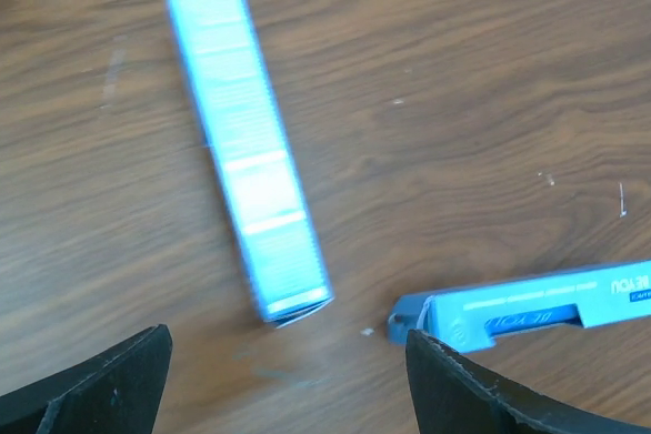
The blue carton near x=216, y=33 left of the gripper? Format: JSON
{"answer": true}
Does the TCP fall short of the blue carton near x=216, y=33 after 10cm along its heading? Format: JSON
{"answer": true}
